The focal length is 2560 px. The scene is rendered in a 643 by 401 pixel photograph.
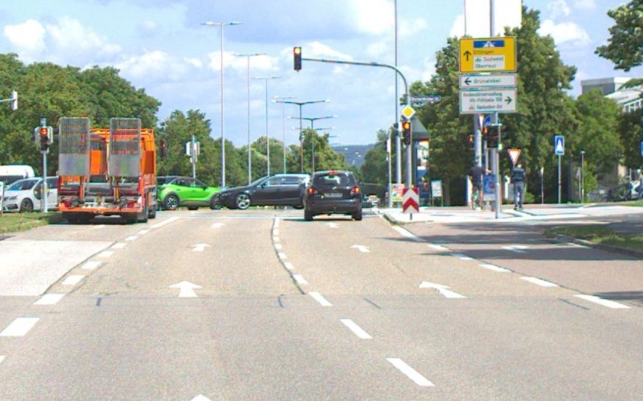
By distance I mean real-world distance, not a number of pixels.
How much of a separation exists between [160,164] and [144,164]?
1.59ft

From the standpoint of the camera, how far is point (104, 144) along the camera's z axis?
7615 centimetres

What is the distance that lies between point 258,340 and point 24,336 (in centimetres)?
228

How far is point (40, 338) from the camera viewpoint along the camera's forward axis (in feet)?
79.8

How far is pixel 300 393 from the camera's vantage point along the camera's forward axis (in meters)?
18.6

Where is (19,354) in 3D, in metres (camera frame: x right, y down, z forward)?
(-2.63, 1.33, 22.13)

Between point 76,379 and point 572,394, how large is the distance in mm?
3796

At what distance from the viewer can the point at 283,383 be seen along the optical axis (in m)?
19.2

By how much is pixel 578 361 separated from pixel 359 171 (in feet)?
181

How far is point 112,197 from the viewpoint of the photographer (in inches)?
3001

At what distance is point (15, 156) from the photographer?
77.5 m

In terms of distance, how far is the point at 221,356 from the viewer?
869 inches

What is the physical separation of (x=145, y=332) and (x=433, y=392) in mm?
7019

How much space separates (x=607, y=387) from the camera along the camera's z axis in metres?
19.7

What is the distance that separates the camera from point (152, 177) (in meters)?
76.1

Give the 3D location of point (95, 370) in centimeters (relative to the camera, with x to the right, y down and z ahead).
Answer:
(-181, 136, 2046)

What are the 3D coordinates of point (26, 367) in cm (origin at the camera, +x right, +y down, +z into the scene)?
(-238, 134, 2056)
